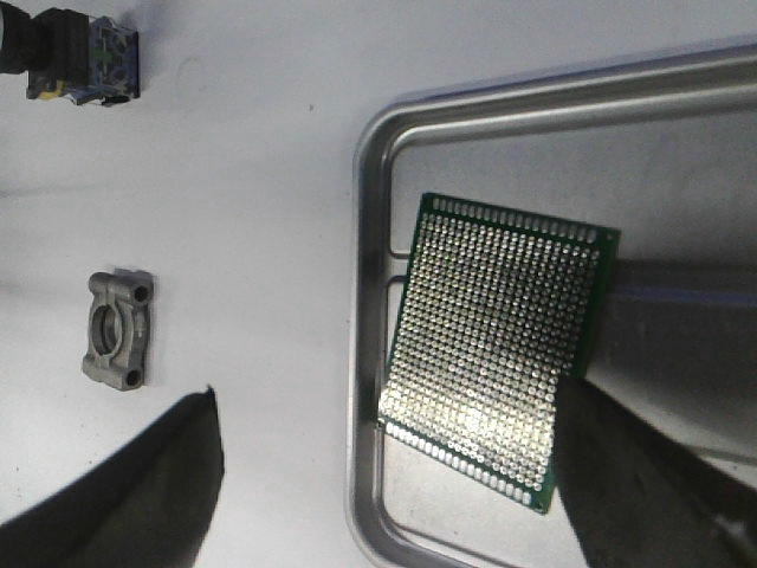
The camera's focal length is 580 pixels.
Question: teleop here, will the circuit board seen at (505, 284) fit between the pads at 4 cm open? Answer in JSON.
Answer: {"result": false}

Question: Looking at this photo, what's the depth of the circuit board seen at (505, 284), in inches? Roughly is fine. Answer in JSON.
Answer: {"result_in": 7}

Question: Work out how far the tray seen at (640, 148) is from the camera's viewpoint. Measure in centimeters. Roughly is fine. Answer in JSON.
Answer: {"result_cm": 15}

